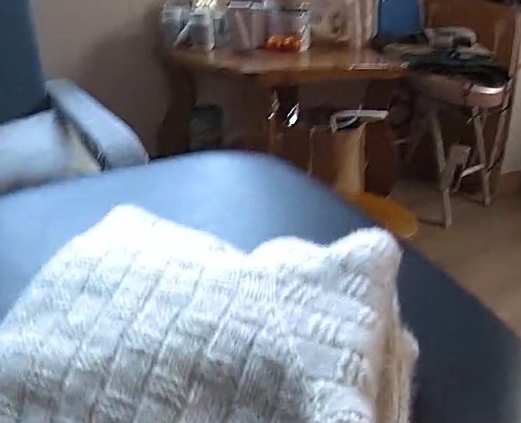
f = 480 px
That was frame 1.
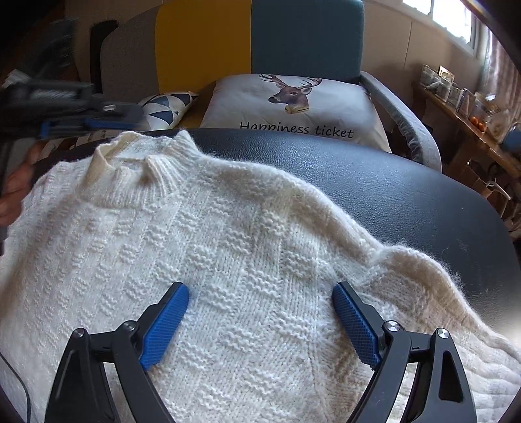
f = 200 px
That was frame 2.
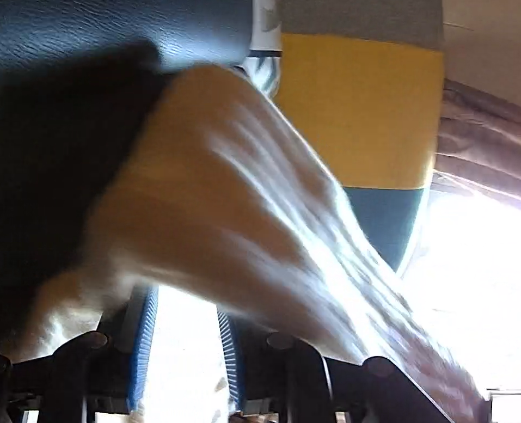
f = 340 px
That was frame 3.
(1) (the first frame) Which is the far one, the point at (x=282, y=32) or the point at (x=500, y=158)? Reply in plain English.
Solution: Ranking the point at (x=282, y=32) and the point at (x=500, y=158) by depth, the farther comes out as the point at (x=500, y=158).
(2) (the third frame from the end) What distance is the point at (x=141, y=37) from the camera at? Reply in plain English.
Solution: The distance between the lens and the point at (x=141, y=37) is 1.38 m.
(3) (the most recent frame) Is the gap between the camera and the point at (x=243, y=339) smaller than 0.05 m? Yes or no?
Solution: no
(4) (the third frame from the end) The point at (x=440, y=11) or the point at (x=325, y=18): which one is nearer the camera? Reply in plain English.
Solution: Comparing the point at (x=440, y=11) with the point at (x=325, y=18), the nearer to the camera is the point at (x=325, y=18).
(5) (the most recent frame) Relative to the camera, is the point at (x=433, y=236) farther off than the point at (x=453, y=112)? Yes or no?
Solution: yes
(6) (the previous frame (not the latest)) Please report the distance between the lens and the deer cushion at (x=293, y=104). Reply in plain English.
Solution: The deer cushion at (x=293, y=104) is at a depth of 0.43 m.
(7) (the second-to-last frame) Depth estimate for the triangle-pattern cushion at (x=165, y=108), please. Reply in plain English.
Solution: The depth at the triangle-pattern cushion at (x=165, y=108) is 0.52 m.
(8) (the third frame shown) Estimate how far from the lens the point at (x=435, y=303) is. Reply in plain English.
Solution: Looking through the camera, the point at (x=435, y=303) is about 1.36 m away.
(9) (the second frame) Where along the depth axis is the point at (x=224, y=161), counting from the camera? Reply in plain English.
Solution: From where the picture was taken, the point at (x=224, y=161) is about 0.16 m away.
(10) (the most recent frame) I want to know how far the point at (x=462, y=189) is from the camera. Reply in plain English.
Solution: In camera coordinates, the point at (x=462, y=189) has a depth of 1.04 m.
